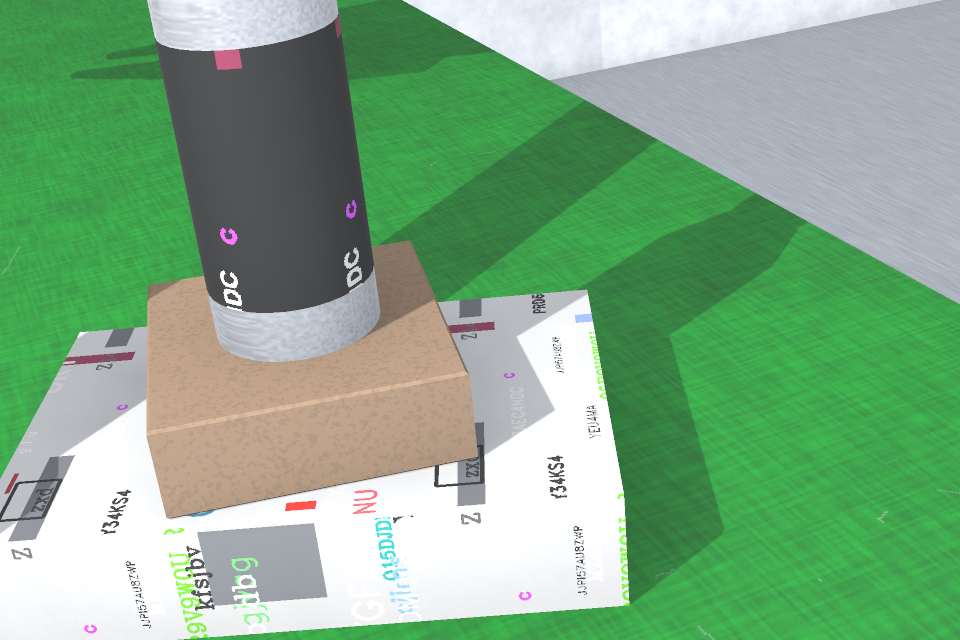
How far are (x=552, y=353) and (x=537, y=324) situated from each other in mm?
20

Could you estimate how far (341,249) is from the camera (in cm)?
35.0

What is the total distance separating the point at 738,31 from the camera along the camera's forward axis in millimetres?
3391

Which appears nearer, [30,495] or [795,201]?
[30,495]

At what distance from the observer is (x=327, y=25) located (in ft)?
1.079

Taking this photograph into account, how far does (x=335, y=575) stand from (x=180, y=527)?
1.65 inches

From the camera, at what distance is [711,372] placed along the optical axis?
17.89 inches

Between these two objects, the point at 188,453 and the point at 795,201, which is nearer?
the point at 188,453

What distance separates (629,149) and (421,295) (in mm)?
287

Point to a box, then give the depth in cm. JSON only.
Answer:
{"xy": [304, 406], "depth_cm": 33.8}

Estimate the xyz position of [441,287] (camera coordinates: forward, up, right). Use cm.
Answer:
(53.1, 1.3, -1.5)

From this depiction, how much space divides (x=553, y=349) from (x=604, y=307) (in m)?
0.102

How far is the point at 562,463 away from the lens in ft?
1.151

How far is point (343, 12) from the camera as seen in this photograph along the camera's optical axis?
93.0 centimetres

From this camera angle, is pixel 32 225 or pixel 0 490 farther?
pixel 32 225

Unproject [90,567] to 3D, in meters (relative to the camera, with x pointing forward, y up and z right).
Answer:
(0.345, -0.064, -0.101)

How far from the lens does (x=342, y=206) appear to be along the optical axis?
1.138ft

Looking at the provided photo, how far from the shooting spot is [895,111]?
2858 millimetres
